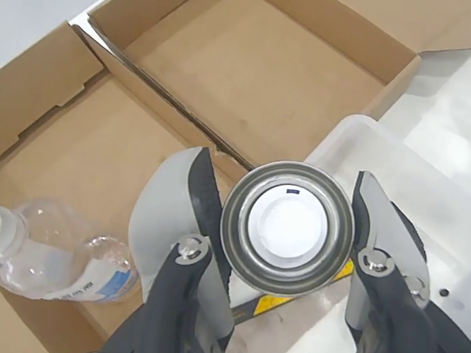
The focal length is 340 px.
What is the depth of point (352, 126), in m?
0.30
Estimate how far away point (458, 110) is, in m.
0.41
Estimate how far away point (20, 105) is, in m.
0.37
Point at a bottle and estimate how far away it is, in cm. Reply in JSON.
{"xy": [40, 248], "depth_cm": 20.6}
